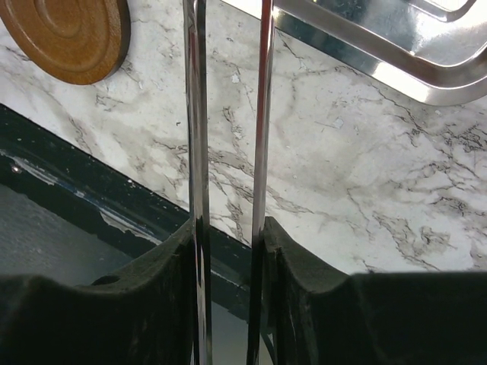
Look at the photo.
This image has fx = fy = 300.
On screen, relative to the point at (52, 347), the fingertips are higher.
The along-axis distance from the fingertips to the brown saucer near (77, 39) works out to 0.152 m.
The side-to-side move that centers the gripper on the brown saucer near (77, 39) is 0.120 m left.
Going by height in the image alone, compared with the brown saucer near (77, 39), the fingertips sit lower.
